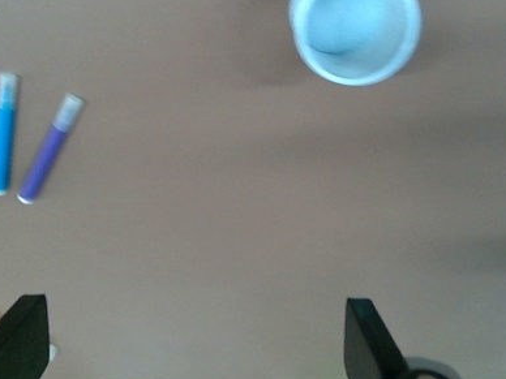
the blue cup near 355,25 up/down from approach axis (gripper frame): 11.7 cm up
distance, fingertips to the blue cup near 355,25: 36.3 cm
